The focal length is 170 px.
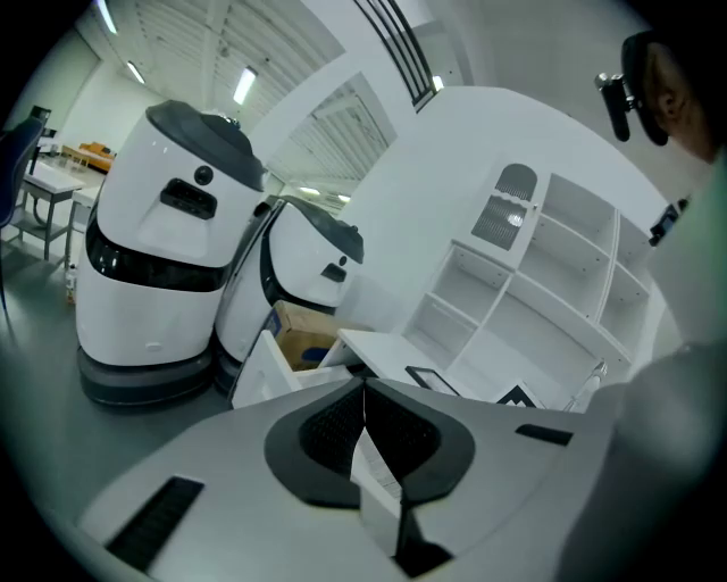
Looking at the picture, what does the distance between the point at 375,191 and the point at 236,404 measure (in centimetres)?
157.0

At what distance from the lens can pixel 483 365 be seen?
695 millimetres

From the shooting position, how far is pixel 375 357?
0.412 meters

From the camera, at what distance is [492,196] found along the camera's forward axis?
1.994 ft

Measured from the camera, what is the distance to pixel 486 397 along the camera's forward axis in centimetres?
64.3

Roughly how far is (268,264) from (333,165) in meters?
3.327

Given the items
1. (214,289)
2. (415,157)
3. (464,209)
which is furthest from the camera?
(415,157)

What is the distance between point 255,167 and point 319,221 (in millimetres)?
322

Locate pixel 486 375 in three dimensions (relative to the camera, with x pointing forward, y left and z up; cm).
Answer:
(67.3, -59.9, -40.0)

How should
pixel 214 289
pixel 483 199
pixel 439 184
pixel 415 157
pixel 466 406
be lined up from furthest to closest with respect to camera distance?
pixel 415 157 > pixel 439 184 > pixel 483 199 > pixel 214 289 > pixel 466 406

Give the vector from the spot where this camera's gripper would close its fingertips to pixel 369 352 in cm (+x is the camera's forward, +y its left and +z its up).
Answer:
(30.8, -1.1, -9.9)

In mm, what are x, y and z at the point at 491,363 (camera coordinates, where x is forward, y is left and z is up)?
(678, -620, -339)

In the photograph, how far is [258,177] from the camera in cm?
45.6

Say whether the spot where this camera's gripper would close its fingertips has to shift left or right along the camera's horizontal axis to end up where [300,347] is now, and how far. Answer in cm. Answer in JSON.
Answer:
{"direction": "left", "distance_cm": 20.4}

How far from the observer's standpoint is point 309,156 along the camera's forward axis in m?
2.995

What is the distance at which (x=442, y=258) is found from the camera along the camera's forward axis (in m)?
0.692

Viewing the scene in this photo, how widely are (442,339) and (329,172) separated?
3.980m

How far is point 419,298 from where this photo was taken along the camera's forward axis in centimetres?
70.7

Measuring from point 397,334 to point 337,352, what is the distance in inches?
14.39

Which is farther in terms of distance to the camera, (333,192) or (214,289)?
(333,192)

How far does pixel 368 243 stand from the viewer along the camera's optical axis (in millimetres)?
1240

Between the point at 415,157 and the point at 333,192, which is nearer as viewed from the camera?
the point at 415,157

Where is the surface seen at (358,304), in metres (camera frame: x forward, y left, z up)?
(1.158, 0.026, -0.077)

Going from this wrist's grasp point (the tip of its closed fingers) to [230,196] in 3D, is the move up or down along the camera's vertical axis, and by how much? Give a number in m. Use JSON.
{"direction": "up", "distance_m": 0.338}

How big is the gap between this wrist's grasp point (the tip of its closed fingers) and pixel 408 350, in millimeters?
585

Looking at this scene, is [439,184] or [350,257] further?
[439,184]

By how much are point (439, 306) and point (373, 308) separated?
16.12 inches
